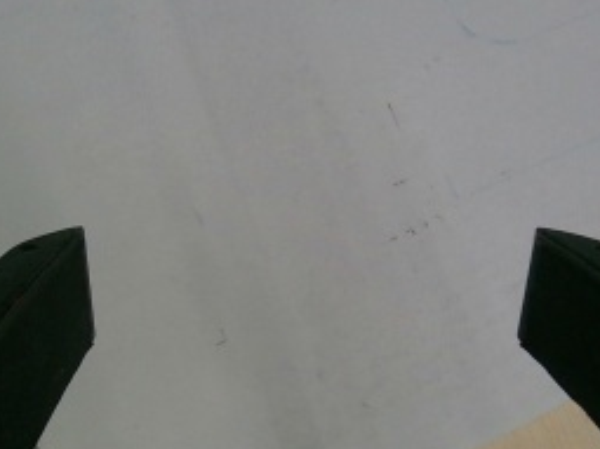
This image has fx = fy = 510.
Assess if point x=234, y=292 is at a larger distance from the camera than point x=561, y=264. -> Yes.
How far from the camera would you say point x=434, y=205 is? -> 28.9cm.
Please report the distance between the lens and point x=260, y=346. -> 25.9cm.
